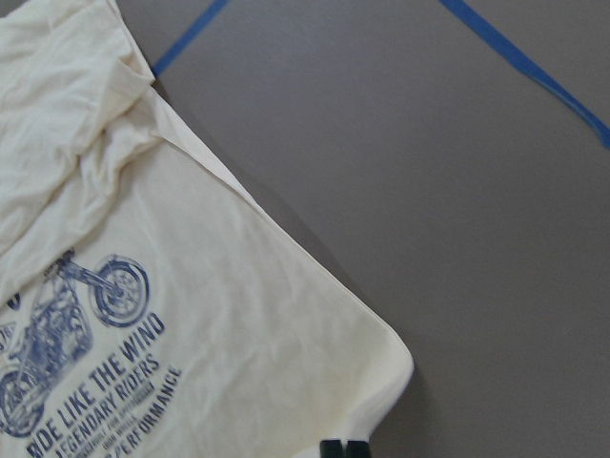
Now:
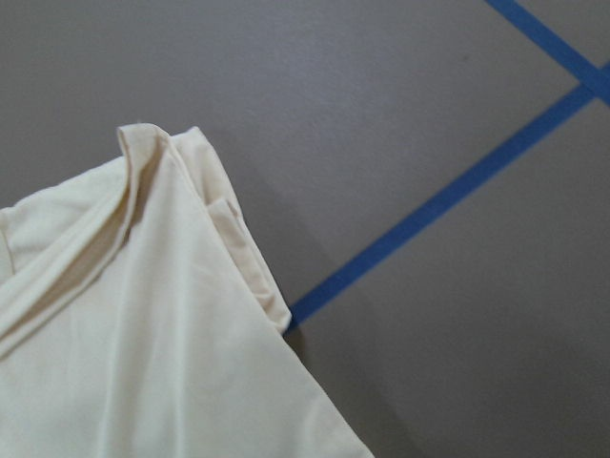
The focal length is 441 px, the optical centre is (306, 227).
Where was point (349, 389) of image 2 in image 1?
[189, 108]
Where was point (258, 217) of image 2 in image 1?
[135, 18]
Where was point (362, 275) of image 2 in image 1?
[196, 42]
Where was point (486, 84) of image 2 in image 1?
out of view
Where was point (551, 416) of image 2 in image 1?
[294, 100]
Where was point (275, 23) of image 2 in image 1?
out of view
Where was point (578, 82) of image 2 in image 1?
out of view
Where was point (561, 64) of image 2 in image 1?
out of view
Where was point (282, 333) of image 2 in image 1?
[149, 82]
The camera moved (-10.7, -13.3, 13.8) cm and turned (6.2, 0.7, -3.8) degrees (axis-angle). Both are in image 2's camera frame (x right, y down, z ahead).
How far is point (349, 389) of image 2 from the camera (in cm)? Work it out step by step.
Match in image 1: (189, 108)
Lens distortion: small
With the camera's turn undone = (189, 108) rotated by (-6.2, -0.7, 3.8) degrees = (192, 150)
Parallax in y = 150 - 389 = -239 px
Pixels from centre = 150 - 227 = -77 px
Depth = (focal length · move down - pixels from centre · move ahead) / parallax = (441 · (-13.3) - (-77) · 13.8) / (-239) = (-5865.3 - (-1062.6)) / (-239) = -4802.7 / (-239) = 20.1 cm
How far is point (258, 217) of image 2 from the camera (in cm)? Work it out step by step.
Match in image 1: (135, 18)
Lens distortion: small
With the camera's turn undone = (135, 18) rotated by (-6.2, -0.7, 3.8) degrees = (149, 63)
Parallax in y = 63 - 217 = -154 px
Pixels from centre = 63 - 227 = -164 px
Depth = (focal length · move down - pixels from centre · move ahead) / parallax = (441 · (-13.3) - (-164) · 13.8) / (-154) = (-5865.3 - (-2263.2)) / (-154) = -3602.1 / (-154) = 23.4 cm
